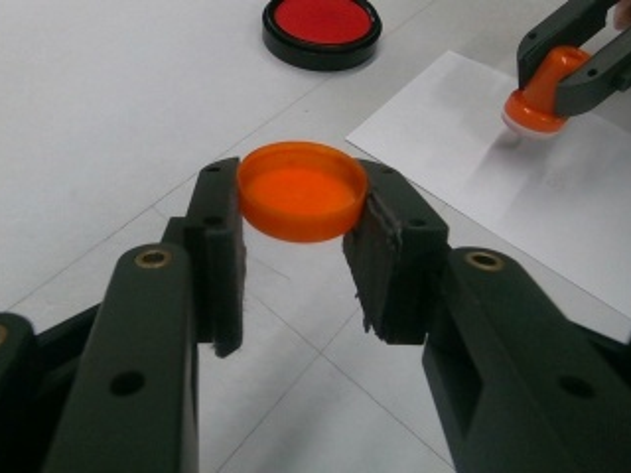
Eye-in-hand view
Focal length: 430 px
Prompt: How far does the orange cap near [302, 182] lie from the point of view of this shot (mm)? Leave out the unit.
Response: 105

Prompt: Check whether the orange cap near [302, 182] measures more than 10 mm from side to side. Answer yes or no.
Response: Yes.

